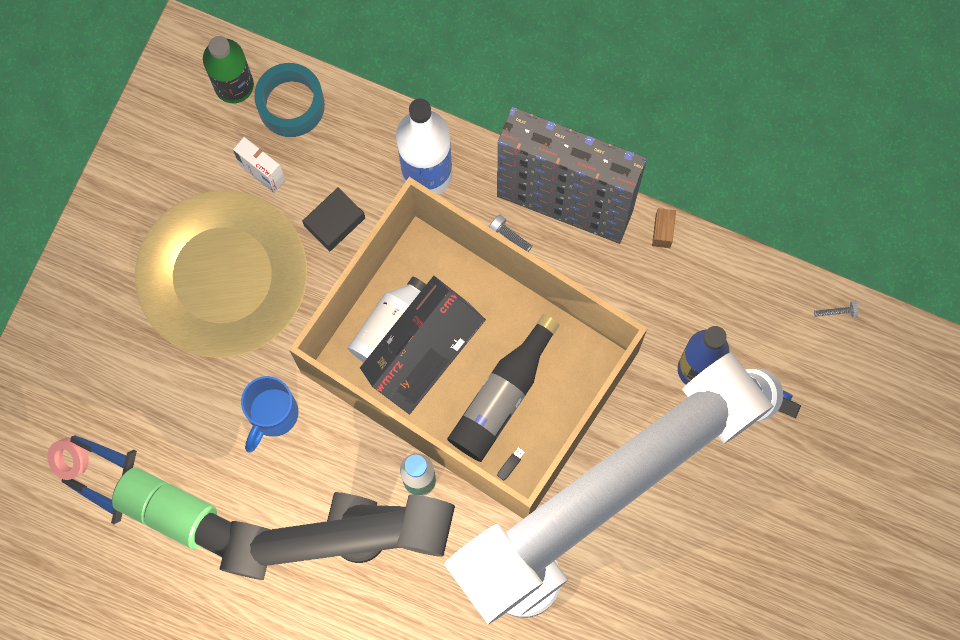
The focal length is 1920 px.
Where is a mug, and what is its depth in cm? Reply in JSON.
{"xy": [268, 409], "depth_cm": 281.5}
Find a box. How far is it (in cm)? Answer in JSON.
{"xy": [259, 164], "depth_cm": 281.3}
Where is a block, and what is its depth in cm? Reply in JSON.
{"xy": [664, 228], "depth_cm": 283.3}
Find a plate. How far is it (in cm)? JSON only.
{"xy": [221, 274], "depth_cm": 286.0}
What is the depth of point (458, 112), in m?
3.67
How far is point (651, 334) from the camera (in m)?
2.84
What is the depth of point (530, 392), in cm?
282.0
